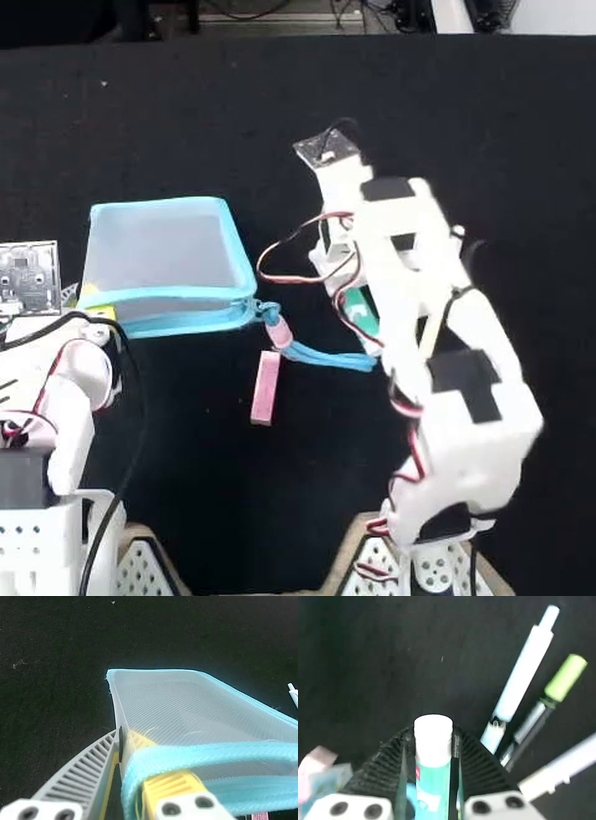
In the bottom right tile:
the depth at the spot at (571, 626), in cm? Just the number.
11.9
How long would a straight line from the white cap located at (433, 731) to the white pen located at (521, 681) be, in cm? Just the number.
6.1
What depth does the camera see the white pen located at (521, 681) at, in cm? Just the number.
12.8
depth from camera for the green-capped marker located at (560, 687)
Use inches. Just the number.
5.0
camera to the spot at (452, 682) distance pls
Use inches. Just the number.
5.2
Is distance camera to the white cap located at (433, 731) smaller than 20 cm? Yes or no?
Yes.
